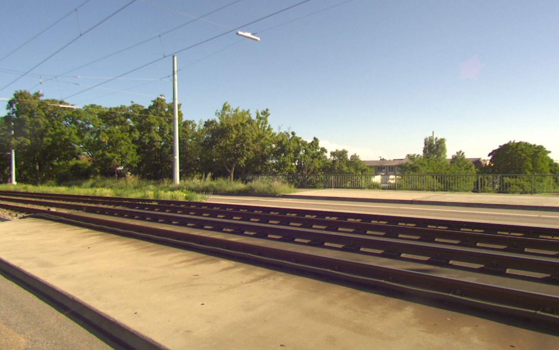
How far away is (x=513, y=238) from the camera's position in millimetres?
6021

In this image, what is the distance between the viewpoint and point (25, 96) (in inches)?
2093

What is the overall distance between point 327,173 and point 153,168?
23538mm

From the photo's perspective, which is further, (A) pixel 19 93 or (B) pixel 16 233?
(A) pixel 19 93

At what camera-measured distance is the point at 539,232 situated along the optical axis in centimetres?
700

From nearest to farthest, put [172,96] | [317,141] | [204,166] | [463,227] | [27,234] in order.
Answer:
[463,227] < [27,234] < [172,96] < [317,141] < [204,166]

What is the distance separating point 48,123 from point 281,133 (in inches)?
1452

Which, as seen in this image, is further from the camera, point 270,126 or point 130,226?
point 270,126

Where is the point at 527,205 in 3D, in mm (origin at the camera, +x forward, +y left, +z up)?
(13964, -9245, -1107)

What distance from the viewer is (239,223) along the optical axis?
9.73 m

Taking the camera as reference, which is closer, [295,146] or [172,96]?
[172,96]

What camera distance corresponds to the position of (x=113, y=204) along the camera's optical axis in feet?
58.5

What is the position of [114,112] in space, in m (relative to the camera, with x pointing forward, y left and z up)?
(44.85, 19.66, 7.25)

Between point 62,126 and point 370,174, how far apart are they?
43.1 m

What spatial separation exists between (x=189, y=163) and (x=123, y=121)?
10.6 m

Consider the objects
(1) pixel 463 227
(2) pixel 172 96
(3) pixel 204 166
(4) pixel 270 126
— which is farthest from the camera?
(3) pixel 204 166

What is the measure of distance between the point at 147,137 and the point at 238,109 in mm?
10691

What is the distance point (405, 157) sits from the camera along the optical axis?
70.2 m

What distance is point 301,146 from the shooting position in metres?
38.3

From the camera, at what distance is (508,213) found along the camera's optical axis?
1272 cm

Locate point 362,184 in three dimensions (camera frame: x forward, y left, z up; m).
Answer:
(27.36, -6.05, -0.67)

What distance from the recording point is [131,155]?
38438 millimetres

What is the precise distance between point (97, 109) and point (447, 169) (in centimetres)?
5696
